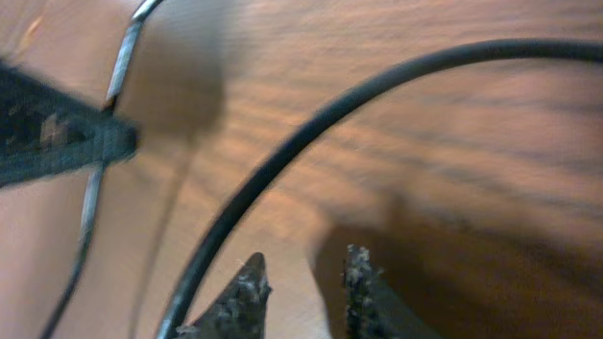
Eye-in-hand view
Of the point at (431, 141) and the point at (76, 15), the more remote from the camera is the point at (76, 15).
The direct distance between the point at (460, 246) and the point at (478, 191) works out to 0.017 m.
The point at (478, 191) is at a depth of 0.094 m.
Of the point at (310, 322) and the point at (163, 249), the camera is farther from the point at (163, 249).
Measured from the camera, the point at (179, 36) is 0.240 m away.
